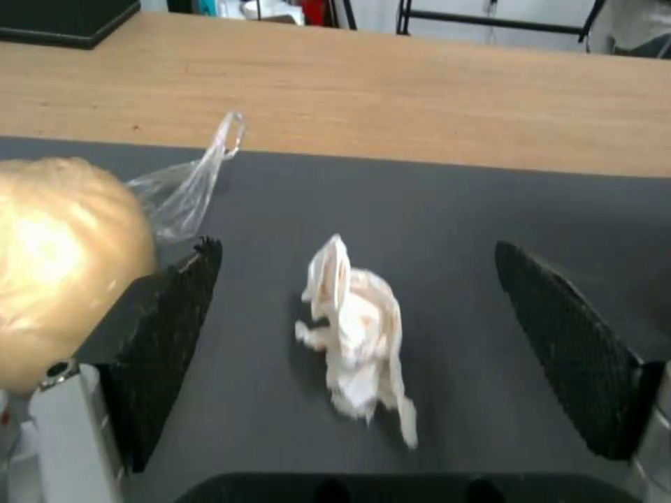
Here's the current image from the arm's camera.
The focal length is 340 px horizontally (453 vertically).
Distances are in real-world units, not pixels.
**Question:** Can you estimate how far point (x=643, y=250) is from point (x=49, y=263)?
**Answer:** about 32.7 cm

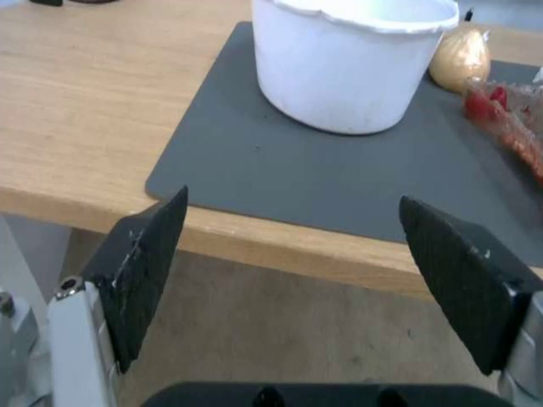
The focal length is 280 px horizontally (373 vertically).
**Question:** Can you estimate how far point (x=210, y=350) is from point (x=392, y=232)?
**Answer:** about 81.5 cm

